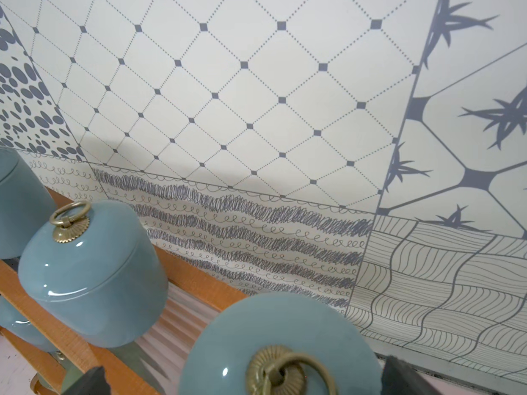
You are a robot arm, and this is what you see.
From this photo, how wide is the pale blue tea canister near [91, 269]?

The real-world width of the pale blue tea canister near [91, 269] is close to 3.8 inches.

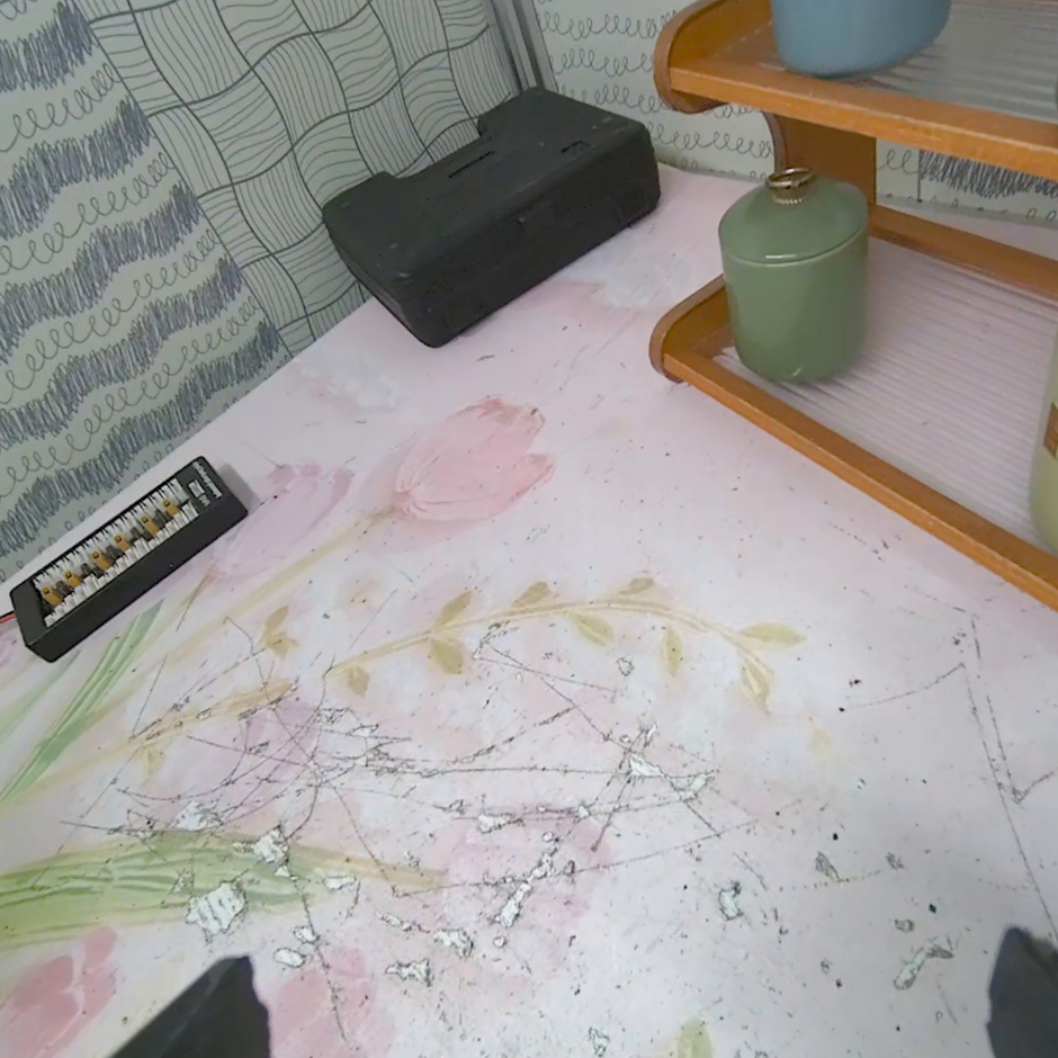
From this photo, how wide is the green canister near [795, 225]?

The real-world width of the green canister near [795, 225] is close to 2.8 inches.

